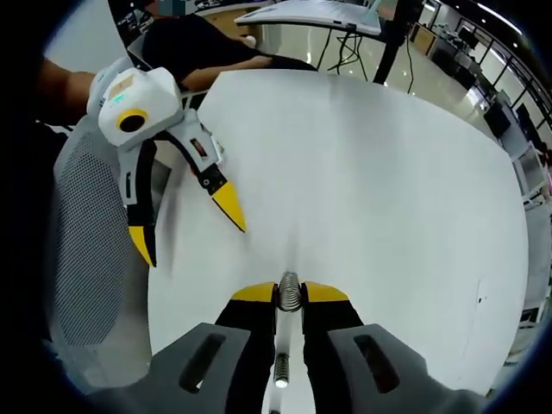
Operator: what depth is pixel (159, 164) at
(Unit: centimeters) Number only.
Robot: 23.1
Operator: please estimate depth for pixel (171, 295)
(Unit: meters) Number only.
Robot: 0.183
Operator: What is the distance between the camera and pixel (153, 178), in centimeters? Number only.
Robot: 22.1
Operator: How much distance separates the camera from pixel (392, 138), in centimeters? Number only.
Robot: 26.4
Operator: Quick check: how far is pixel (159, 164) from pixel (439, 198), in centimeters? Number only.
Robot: 45.9
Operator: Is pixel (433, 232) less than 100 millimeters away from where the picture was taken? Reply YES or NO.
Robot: NO.
